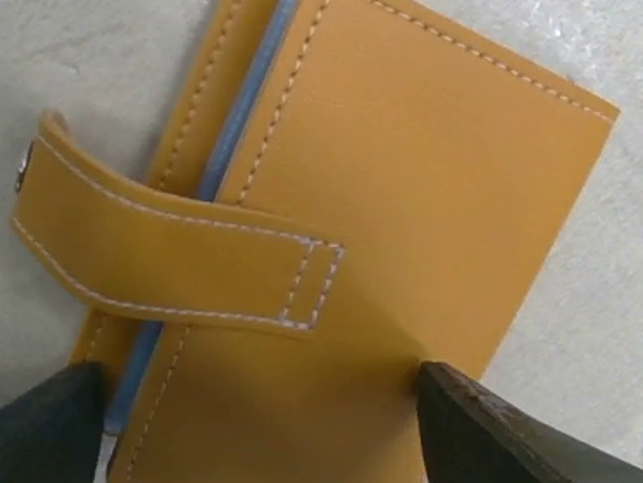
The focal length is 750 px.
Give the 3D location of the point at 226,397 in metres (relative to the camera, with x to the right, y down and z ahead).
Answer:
(-0.018, 0.029, 0.138)

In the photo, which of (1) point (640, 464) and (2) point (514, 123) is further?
(1) point (640, 464)

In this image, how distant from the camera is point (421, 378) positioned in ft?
0.458

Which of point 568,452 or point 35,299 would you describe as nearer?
point 568,452

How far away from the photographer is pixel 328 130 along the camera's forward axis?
0.130 meters

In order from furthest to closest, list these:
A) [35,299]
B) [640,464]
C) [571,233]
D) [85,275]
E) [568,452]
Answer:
[640,464], [571,233], [35,299], [85,275], [568,452]

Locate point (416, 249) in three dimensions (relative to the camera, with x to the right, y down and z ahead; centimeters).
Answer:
(1.7, 0.2, 14.1)

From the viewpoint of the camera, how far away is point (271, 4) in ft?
0.452

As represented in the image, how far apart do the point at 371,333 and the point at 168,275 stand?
0.042 metres

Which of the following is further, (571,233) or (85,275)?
(571,233)

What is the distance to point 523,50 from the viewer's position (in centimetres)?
15.9

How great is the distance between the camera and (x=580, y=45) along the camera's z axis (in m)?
0.162

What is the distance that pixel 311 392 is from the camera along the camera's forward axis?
0.143 metres

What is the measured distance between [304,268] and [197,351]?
0.080 ft

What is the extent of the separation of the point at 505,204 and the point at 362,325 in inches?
1.40

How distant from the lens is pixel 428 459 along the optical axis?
0.399ft

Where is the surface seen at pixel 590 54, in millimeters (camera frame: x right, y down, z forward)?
(57, -40, 164)

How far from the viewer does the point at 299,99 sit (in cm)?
12.7

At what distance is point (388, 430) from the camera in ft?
0.499

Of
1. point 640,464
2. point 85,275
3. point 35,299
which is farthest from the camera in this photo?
point 640,464

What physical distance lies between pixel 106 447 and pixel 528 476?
0.307ft

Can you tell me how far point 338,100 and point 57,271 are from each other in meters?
0.056
